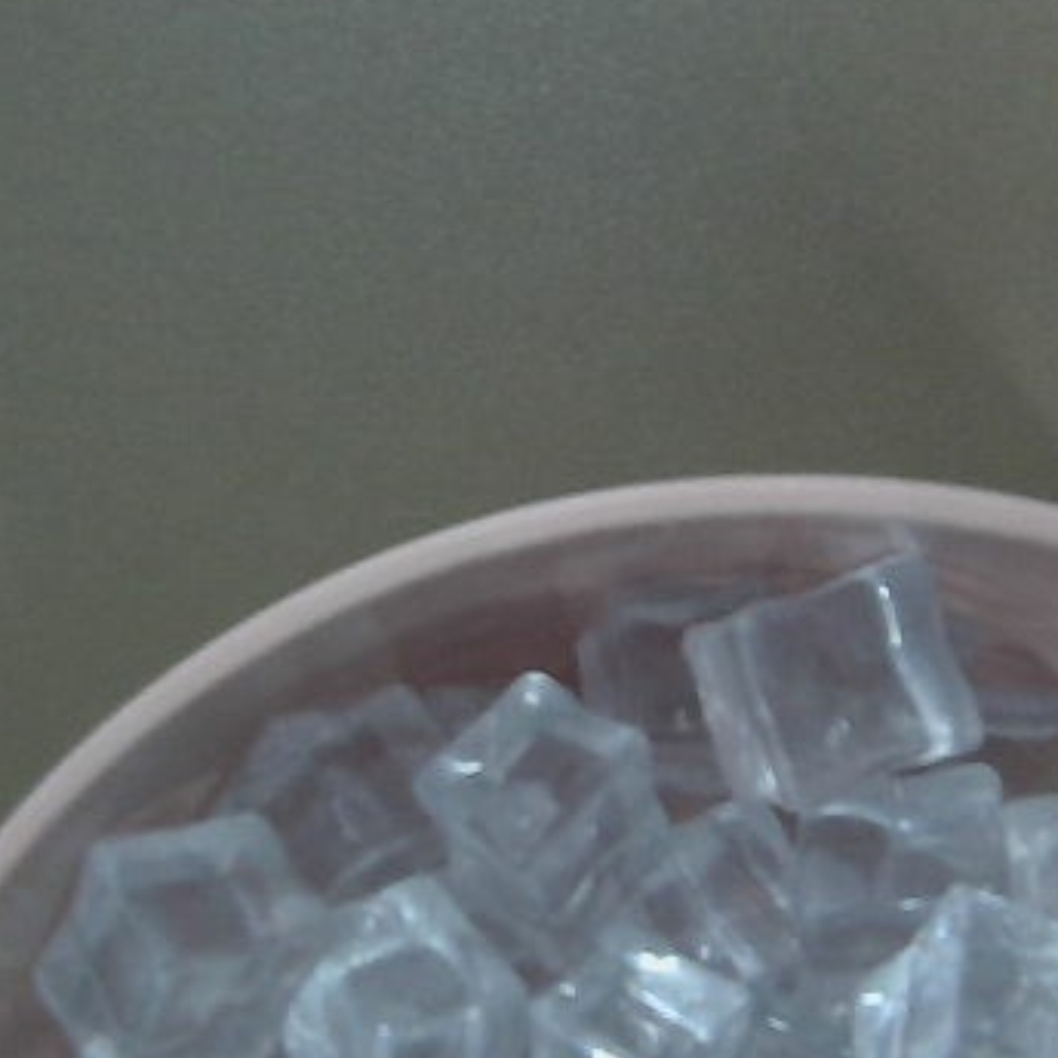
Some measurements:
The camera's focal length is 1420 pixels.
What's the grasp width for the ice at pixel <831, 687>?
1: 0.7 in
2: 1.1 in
2
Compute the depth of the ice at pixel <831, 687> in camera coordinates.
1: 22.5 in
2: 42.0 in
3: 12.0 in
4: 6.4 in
4
